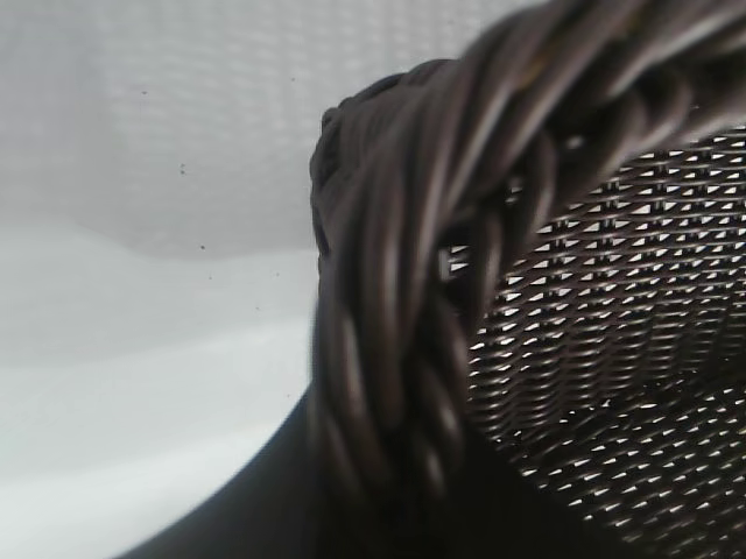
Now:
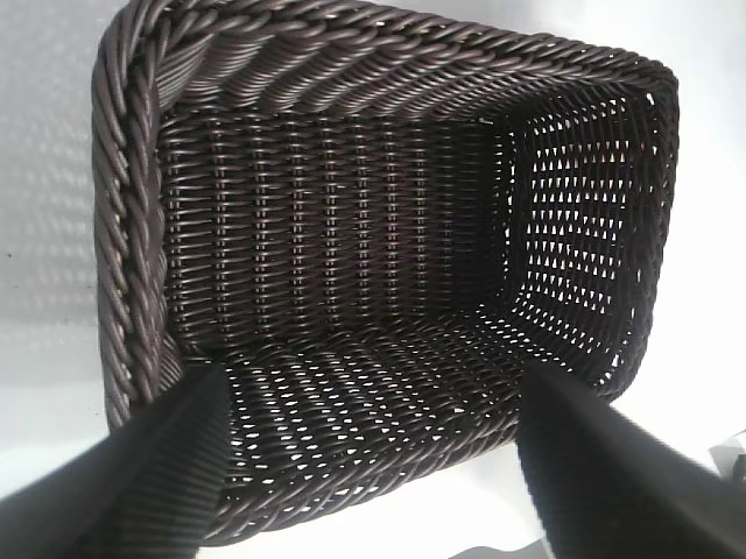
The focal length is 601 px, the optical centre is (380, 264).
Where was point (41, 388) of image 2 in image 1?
[236, 366]
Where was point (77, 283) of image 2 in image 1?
[265, 264]
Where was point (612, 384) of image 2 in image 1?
out of view
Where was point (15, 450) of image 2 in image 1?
[217, 421]
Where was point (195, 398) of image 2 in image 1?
on the gripper
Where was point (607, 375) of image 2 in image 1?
out of view
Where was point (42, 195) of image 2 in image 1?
[229, 176]
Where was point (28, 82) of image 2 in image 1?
[209, 53]
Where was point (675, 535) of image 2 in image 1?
on the gripper
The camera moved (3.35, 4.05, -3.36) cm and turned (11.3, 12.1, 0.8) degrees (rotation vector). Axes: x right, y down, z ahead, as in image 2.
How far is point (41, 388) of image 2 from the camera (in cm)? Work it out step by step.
In image 1: (236, 366)
Lens distortion: small
Corrected for the turn = (236, 366) rotated by (-11.3, -12.1, -0.8) degrees = (81, 512)
Disparity in y = 512 - 388 = 124 px
Pixels from centre = 512 - 264 = 248 px
Depth = (focal length * move down - pixels from centre * move ahead) / disparity = (601 * 4.05 - 248 * (-3.36)) / 124 = (2434.05 - (-833.28)) / 124 = 3267.33 / 124 = 26.3 cm
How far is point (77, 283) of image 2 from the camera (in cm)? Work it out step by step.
In image 1: (265, 264)
Lens distortion: small
Corrected for the turn = (265, 264) rotated by (-11.3, -12.1, -0.8) degrees = (122, 391)
Disparity in y = 391 - 283 = 108 px
Pixels from centre = 391 - 264 = 127 px
Depth = (focal length * move down - pixels from centre * move ahead) / disparity = (601 * 4.05 - 127 * (-3.36)) / 108 = (2434.05 - (-426.72)) / 108 = 2860.77 / 108 = 26.5 cm
